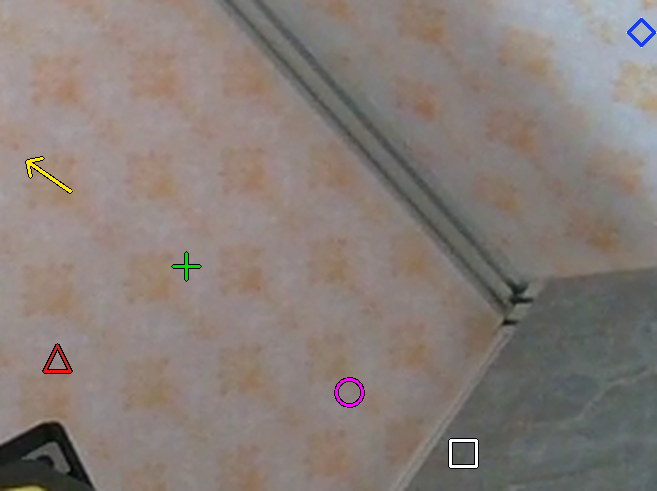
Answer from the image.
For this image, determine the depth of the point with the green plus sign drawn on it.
Roughly 87.2 centimetres
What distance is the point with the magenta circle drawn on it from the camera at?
Roughly 94.7 centimetres
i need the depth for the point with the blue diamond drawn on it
Roughly 70.7 centimetres
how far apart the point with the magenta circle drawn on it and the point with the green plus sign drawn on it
Roughly 21.0 centimetres
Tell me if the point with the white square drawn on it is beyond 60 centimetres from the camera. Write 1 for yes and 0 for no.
1
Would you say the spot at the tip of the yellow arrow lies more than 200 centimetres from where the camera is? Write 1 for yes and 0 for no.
0
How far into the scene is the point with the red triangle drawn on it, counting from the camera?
Roughly 80.2 centimetres
